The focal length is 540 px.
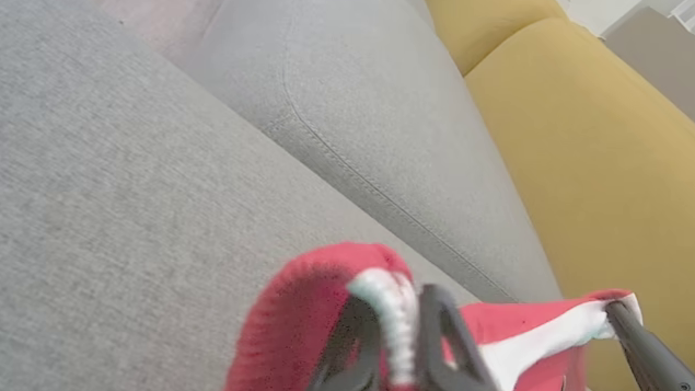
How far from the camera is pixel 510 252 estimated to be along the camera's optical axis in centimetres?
66.2

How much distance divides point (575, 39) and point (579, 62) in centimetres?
13.7

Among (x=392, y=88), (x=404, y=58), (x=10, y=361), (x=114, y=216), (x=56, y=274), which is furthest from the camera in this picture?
(x=404, y=58)

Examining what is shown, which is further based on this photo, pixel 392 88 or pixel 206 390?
pixel 392 88

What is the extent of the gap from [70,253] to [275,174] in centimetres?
14.4

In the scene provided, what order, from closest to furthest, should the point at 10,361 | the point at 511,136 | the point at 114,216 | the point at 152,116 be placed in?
the point at 10,361 < the point at 114,216 < the point at 152,116 < the point at 511,136

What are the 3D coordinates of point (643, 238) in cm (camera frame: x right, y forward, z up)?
(45.7, 78.8, -6.4)

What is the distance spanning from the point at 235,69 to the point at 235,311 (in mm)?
430

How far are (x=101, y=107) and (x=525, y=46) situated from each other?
1.383 metres

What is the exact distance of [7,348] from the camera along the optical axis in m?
0.131

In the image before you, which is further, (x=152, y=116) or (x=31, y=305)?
(x=152, y=116)

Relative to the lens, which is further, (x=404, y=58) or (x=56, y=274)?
(x=404, y=58)

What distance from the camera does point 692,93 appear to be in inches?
51.85

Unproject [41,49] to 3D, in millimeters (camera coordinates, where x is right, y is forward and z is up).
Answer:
(-118, 223, 56)

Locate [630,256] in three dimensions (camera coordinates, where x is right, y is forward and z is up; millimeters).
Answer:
(436, 783, -93)

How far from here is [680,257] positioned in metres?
0.723

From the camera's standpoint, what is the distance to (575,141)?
1.050m

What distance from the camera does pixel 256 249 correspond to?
0.231m

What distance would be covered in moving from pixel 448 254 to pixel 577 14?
1689 mm

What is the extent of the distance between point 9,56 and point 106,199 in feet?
0.218

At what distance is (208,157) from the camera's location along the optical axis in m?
0.259

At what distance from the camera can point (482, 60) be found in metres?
1.569

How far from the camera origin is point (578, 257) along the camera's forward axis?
860 millimetres
